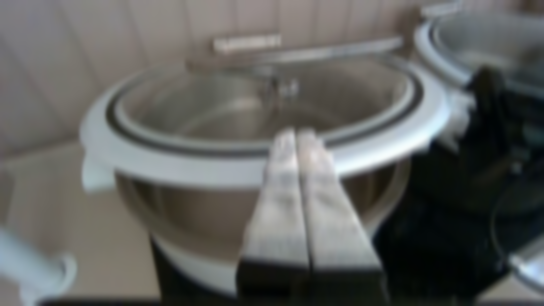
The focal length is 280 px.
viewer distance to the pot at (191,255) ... 0.226 m
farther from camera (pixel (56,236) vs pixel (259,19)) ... pixel (259,19)
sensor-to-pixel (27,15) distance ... 0.356 m
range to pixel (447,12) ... 0.570 m
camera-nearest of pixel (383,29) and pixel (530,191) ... pixel (530,191)
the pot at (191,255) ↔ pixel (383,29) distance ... 0.610 m
